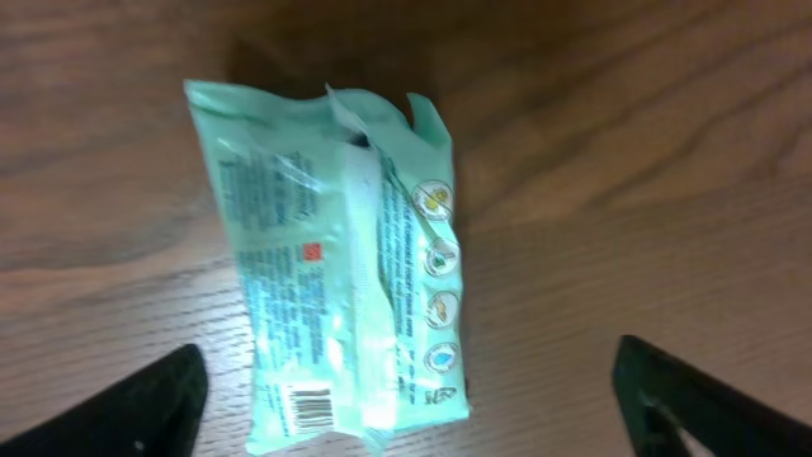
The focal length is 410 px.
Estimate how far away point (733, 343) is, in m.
0.178
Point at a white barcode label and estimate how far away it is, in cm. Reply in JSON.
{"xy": [308, 397], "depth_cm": 12.7}
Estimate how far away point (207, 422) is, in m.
0.162
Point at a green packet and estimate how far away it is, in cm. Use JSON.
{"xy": [331, 177], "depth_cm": 11.3}
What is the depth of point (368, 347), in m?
0.126
